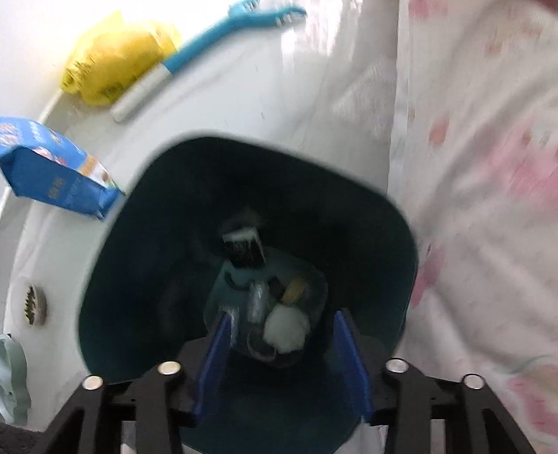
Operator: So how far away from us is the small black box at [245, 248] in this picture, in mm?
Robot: 402
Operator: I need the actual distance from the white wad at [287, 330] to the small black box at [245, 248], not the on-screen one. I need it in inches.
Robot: 5.3
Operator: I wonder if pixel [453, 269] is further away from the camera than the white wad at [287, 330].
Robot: nope
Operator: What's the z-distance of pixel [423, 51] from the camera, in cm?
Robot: 16.4
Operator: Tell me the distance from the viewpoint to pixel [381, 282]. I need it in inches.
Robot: 8.1
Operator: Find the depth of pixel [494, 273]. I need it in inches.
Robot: 3.4
